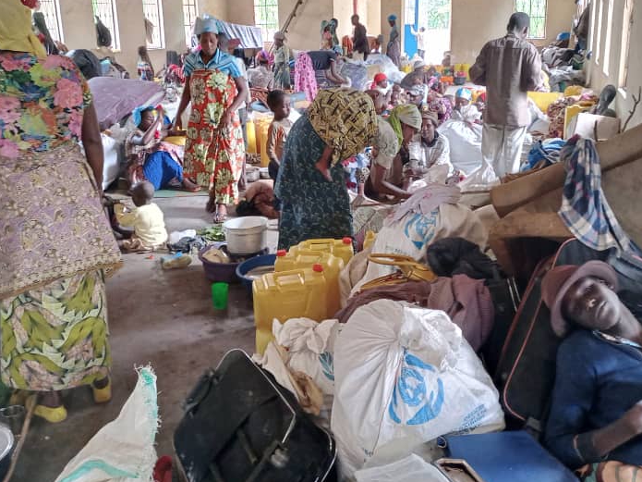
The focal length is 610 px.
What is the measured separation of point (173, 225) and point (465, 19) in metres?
13.0

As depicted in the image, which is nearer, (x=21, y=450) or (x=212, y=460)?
(x=212, y=460)

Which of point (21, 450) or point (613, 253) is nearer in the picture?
point (613, 253)

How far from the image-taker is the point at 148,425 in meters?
1.80

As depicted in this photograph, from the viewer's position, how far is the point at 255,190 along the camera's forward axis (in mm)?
5539

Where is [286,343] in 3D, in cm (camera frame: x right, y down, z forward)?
(-13, 39, 238)

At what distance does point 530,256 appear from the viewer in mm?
2248

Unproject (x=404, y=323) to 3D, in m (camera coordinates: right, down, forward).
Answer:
(0.24, 0.24, 1.81)

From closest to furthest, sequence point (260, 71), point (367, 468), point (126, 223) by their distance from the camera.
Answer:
1. point (367, 468)
2. point (126, 223)
3. point (260, 71)

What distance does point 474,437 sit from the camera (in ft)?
5.84

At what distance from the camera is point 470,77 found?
224 inches

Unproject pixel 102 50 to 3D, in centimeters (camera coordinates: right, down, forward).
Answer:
(-465, -405, 1288)

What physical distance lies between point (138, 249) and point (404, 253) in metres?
2.89

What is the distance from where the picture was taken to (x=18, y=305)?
2.63 m

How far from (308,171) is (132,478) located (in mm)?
1947

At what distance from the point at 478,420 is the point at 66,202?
1.85 m

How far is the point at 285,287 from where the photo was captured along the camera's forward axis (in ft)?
9.05

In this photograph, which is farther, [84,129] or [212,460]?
[84,129]

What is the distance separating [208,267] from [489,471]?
2792mm

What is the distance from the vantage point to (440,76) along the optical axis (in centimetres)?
1341

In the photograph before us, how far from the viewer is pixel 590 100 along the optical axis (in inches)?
276

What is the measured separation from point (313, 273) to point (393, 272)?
1.45 feet

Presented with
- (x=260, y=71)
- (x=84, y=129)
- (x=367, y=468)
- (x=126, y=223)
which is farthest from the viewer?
(x=260, y=71)
